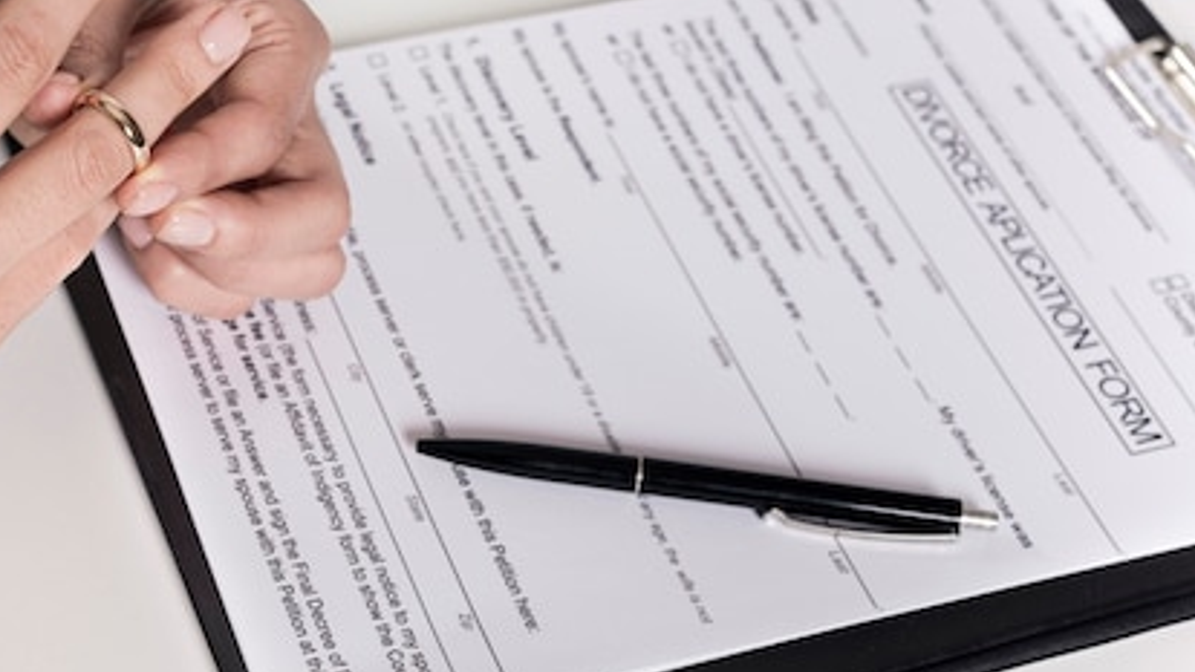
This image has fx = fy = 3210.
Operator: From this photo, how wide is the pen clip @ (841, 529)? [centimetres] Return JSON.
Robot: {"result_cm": 0.4}
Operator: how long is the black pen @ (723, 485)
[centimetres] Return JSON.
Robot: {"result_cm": 13.0}
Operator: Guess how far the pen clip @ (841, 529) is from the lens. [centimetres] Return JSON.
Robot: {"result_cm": 71.6}
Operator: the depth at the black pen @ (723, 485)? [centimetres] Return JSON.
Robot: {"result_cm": 71.5}
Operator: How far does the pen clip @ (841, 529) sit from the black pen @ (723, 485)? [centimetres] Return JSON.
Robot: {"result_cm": 2.8}
